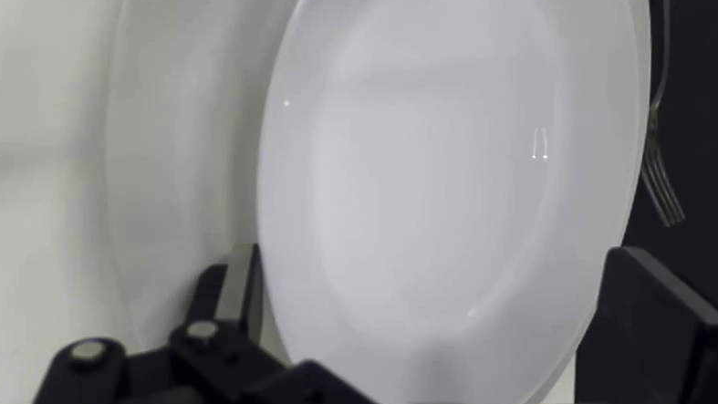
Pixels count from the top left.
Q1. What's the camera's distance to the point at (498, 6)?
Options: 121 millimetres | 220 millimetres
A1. 220 millimetres

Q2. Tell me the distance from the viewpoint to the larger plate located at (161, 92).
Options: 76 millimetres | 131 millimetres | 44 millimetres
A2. 131 millimetres

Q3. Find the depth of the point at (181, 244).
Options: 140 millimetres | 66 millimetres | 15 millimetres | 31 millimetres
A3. 140 millimetres

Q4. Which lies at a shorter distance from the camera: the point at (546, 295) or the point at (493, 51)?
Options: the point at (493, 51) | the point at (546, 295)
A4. the point at (493, 51)

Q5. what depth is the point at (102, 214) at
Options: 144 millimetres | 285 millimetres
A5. 144 millimetres

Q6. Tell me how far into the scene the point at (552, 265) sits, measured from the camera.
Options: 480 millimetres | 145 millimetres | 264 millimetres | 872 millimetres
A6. 264 millimetres

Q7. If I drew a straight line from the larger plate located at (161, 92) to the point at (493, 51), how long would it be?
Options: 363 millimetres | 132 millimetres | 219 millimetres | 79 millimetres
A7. 132 millimetres

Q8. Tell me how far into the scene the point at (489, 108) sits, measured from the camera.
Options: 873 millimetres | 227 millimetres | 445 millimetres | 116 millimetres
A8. 227 millimetres

